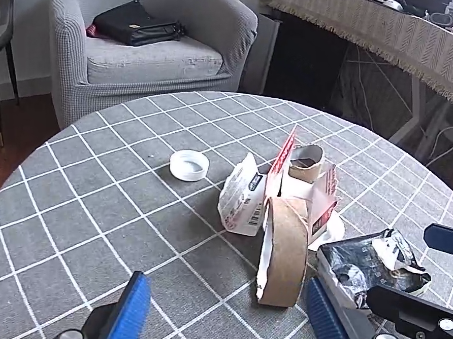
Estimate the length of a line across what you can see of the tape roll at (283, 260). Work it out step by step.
Physical span ≈ 6.4 cm
Opposite edges: (277, 306), (291, 199)
Span in the image = √((291 - 277)² + (306 - 199)²) = 108 px
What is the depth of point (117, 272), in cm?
17.5
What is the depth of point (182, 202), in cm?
22.9
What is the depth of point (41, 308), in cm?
14.4
